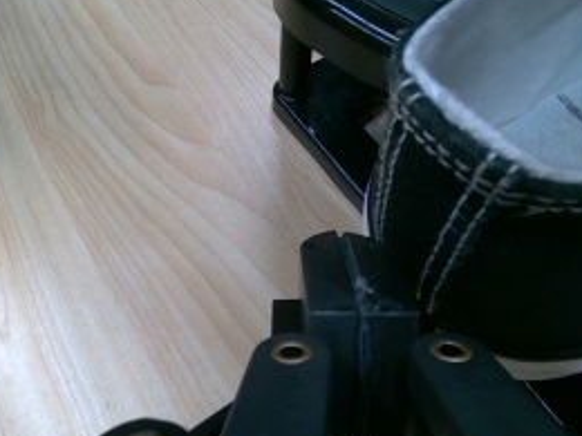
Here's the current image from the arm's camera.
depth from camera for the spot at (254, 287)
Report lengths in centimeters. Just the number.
23.4
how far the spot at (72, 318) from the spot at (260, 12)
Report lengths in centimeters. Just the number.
22.4
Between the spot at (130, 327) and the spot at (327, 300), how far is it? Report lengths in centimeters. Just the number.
16.6
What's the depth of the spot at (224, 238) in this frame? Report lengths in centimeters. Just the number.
24.6
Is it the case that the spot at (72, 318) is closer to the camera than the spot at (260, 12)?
Yes
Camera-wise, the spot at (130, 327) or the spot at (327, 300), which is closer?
spot at (327, 300)
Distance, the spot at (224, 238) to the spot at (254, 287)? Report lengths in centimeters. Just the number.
3.1
